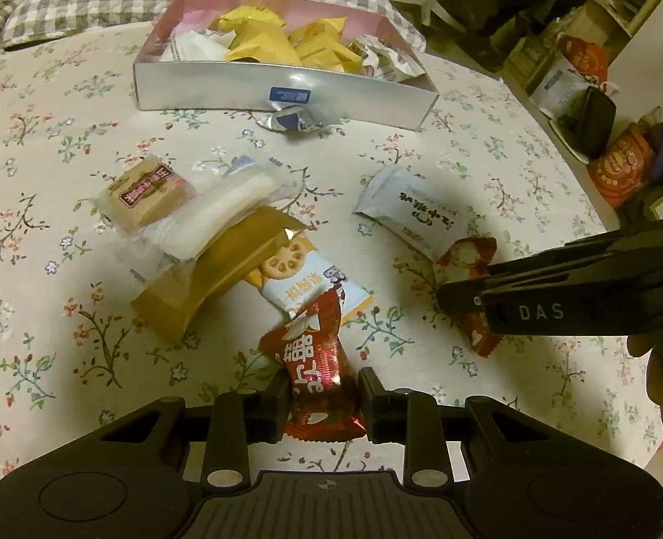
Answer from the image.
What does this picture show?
Black grippers reach over a table with a floral cloth, where wrapped snacks lie scattered in front of an open box holding more packets.
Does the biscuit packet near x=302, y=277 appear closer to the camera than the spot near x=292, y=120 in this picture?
yes
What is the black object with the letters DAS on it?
Part of a black gripper.
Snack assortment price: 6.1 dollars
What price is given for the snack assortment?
6.1 dollars
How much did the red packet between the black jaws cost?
The photo can't show that.
